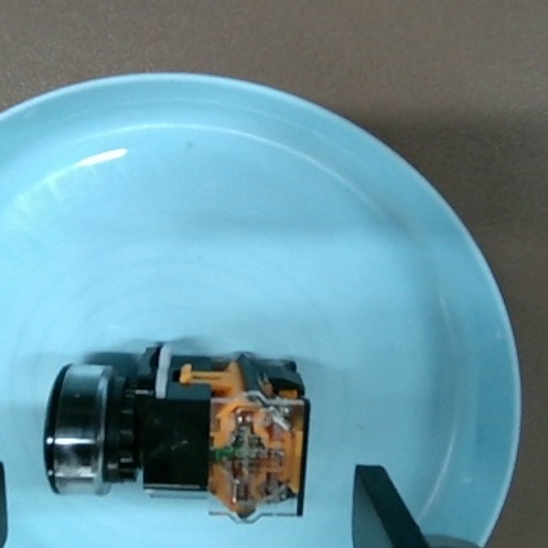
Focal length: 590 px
Input: Going by the picture, should the switch seen at (x=181, y=440) be shifted left or right to make it more off-centre?
Output: left
Input: If someone looks at this photo as it is, which side, right or left, should they search for the plate seen at (x=181, y=194)?
Output: left
